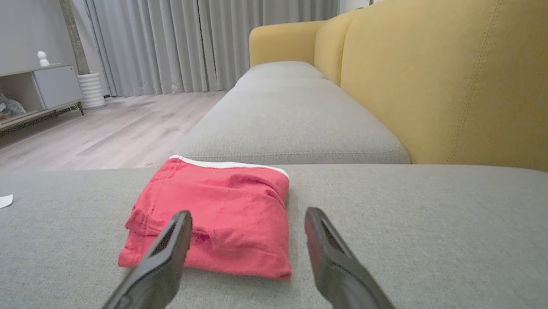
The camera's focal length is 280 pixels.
(1) Which is the more distant of the spot at (493, 4) and the spot at (321, 50)? Use a full sentence.
Solution: Given the spot at (493, 4) and the spot at (321, 50), the farther one from the lens is the spot at (321, 50).
(2) I need to know which of the spot at (97, 1) and the spot at (37, 103) is farther from the camera. Use a full sentence.
Solution: Ranking the spot at (97, 1) and the spot at (37, 103) by depth, the farther comes out as the spot at (97, 1).
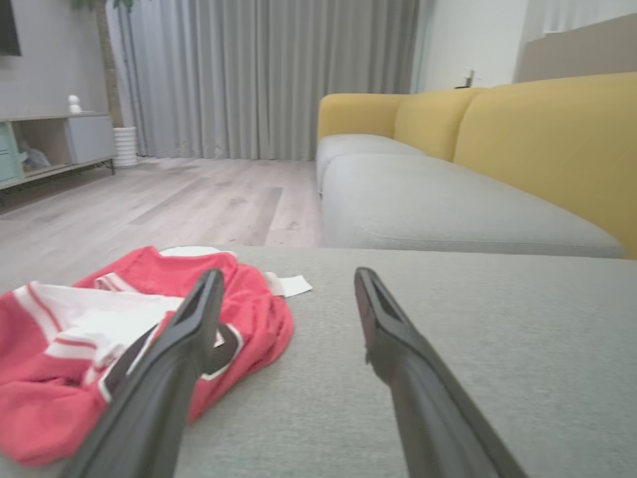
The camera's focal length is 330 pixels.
(3) Which is the more distant of the spot at (476, 257) and the spot at (133, 110)? Use a full sentence.
Solution: Given the spot at (476, 257) and the spot at (133, 110), the farther one from the lens is the spot at (133, 110).
(4) I need to know which of the spot at (265, 70) and the spot at (61, 169) is farther from the camera. Use a full sentence.
Solution: Ranking the spot at (265, 70) and the spot at (61, 169) by depth, the farther comes out as the spot at (265, 70).
